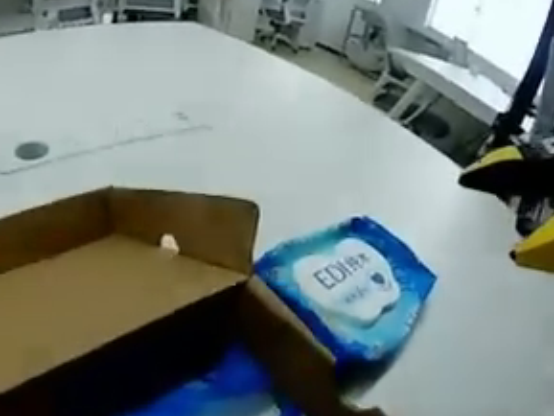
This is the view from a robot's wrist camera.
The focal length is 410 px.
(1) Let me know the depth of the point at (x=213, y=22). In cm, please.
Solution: 341.8 centimeters.
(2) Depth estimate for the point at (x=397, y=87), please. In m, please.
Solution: 2.377 meters.
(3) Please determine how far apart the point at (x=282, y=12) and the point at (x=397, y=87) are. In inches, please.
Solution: 102.6 inches.
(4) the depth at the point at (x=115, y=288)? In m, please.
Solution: 0.198 meters.
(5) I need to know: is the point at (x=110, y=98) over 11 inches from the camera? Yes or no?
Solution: Yes.
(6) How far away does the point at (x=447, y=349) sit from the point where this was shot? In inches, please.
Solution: 13.5 inches.
